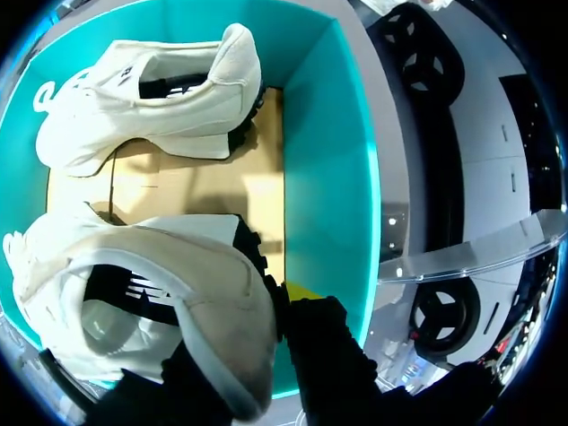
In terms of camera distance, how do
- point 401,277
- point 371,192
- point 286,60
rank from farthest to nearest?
point 401,277
point 286,60
point 371,192

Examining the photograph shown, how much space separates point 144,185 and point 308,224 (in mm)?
178

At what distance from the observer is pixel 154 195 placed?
0.558 feet

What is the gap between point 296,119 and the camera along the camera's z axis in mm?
187

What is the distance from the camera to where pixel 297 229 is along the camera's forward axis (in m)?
0.188

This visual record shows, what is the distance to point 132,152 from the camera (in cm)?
15.8

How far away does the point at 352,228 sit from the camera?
0.114m

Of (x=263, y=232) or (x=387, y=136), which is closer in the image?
(x=263, y=232)

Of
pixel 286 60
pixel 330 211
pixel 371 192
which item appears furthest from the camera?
pixel 286 60

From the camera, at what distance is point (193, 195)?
0.186 metres

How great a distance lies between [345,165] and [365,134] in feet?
0.088

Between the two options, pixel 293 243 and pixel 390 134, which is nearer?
pixel 293 243

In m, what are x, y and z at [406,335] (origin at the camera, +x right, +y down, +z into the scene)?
(1.569, 1.553, 1.656)

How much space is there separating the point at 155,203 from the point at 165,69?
141mm

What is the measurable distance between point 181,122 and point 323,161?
4.45 inches

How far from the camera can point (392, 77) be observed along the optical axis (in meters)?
1.487

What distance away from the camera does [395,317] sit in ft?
5.078

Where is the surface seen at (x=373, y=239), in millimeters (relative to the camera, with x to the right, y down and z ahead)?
(51, 15, 98)

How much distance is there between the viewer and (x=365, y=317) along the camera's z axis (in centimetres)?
9.7

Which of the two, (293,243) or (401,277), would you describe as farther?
(401,277)

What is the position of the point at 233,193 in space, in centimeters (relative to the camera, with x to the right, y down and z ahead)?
(-5.5, -2.2, 20.2)

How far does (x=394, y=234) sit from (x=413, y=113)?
2.104m

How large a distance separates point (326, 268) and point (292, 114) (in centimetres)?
16.7
